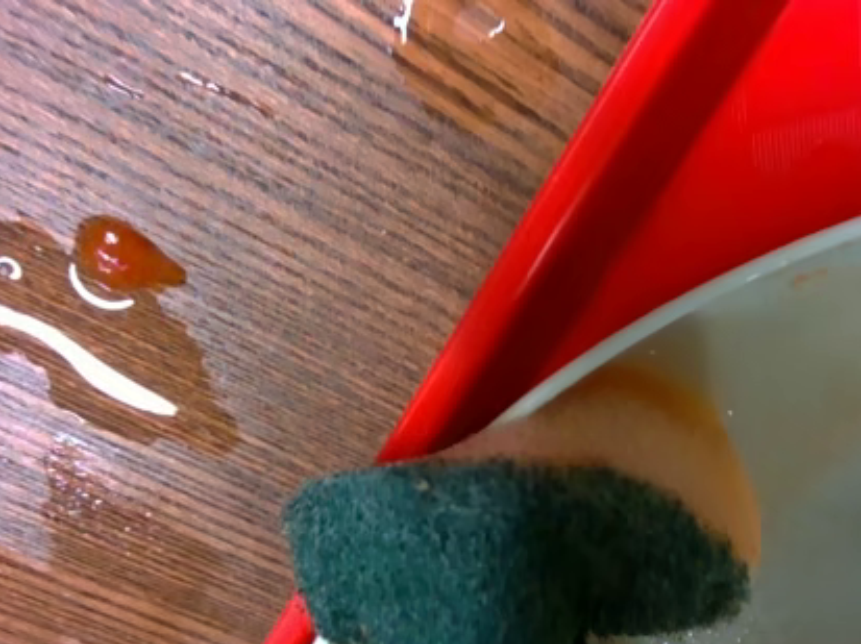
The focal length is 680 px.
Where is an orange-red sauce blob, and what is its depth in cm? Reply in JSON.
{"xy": [121, 259], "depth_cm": 8.3}
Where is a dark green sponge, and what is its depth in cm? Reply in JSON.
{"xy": [474, 561], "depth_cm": 6.6}
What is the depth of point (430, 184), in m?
0.08
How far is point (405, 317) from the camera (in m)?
0.09
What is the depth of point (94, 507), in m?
0.10
